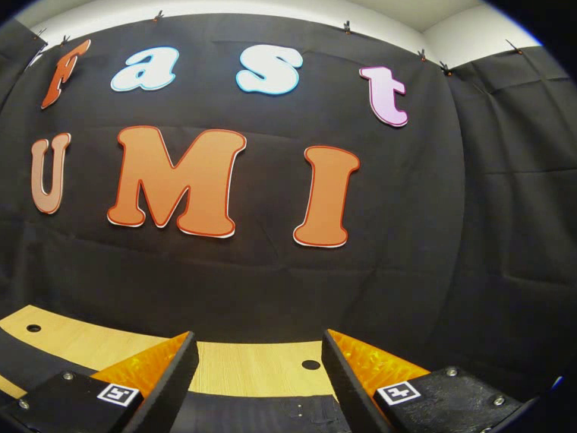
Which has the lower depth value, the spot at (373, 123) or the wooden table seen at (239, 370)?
the wooden table seen at (239, 370)

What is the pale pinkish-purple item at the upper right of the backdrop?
A cut-out letter "t".

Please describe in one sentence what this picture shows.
The picture shows a wide-angle view of a black cloth backdrop bearing colourful cut-out letters that spell "Fast UMI", with a light wooden surface and the two fingers of an open gripper in the foreground.

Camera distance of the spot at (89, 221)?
about 19.6 in

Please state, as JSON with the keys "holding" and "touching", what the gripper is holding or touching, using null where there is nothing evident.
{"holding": null, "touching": null}

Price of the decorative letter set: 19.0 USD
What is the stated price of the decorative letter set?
The stated price is 19.0 USD.

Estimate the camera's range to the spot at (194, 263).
about 22.5 in

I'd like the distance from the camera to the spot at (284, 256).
about 24.8 in

